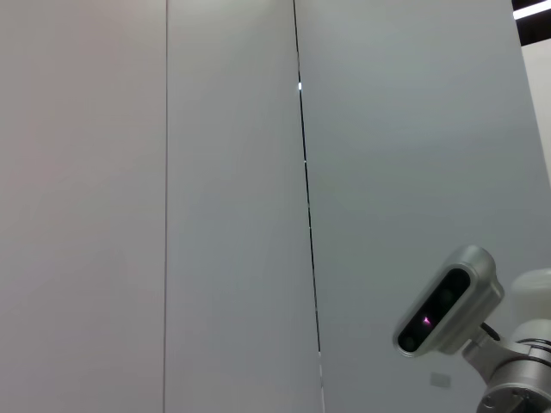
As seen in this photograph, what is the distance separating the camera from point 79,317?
491 millimetres

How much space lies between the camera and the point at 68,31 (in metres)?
0.541

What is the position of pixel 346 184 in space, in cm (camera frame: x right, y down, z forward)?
(14.4, -4.6, 98.3)

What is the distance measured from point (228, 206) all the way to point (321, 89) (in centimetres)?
40.6

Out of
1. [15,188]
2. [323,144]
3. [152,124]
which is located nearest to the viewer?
[15,188]

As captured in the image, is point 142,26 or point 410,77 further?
point 410,77

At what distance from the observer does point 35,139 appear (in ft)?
1.583

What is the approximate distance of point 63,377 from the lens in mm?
465

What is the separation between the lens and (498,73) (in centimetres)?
86.8

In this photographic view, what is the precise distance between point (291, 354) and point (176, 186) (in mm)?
361

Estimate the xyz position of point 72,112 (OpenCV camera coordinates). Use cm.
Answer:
(-19.7, -9.7, 52.7)

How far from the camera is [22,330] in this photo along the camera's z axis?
438mm

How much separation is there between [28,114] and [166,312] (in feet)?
0.850

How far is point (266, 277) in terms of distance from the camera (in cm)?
82.2

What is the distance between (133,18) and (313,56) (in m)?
0.507

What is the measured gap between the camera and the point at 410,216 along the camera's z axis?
0.907 meters

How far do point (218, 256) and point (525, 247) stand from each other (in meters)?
0.468

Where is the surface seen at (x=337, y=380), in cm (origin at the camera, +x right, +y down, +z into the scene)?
(11.8, 30.3, 92.8)

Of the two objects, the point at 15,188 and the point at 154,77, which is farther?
the point at 154,77

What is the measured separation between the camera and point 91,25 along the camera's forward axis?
573 millimetres

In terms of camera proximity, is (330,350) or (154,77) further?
(330,350)

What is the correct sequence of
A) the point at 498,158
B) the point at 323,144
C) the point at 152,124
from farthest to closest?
the point at 323,144
the point at 498,158
the point at 152,124

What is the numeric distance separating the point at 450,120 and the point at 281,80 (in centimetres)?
31.9
